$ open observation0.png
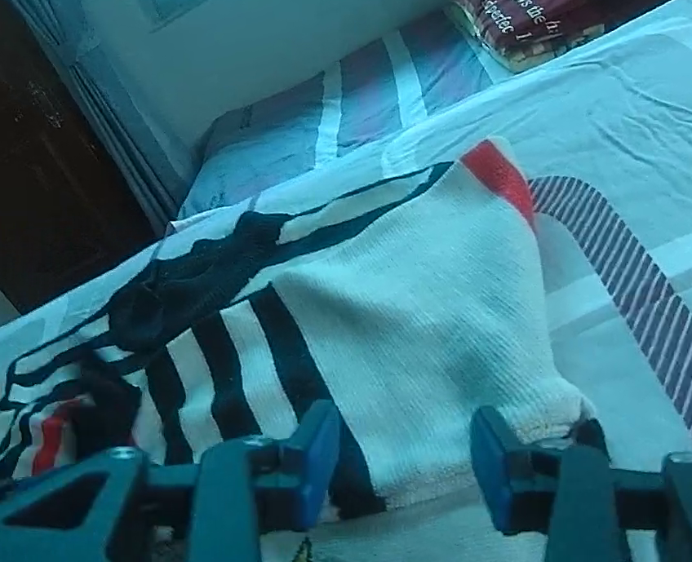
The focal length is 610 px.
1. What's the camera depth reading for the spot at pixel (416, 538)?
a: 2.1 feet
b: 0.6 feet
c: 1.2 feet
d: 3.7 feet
b: 0.6 feet
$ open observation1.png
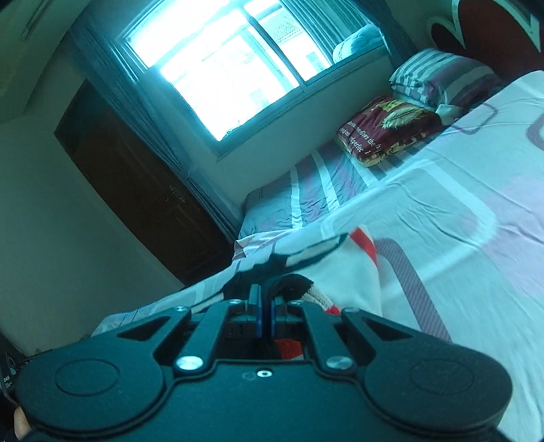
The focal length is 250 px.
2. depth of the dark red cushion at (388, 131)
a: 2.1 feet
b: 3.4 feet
b: 3.4 feet
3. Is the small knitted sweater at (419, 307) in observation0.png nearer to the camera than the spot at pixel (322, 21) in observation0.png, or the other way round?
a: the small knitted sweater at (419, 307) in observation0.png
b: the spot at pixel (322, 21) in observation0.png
a: the small knitted sweater at (419, 307) in observation0.png
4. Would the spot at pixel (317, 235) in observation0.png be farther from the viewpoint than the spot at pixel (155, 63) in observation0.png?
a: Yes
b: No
b: No
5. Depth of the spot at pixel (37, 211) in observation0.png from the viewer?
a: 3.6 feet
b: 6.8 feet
b: 6.8 feet
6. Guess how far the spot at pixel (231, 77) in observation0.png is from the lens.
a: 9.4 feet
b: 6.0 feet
b: 6.0 feet
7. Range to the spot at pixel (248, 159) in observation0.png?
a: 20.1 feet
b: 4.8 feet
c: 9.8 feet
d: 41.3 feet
b: 4.8 feet
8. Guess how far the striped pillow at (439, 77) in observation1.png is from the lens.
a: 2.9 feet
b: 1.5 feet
a: 2.9 feet
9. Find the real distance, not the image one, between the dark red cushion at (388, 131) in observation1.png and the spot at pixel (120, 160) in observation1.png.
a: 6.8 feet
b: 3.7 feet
a: 6.8 feet
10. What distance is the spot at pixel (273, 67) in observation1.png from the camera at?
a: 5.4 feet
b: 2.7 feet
a: 5.4 feet
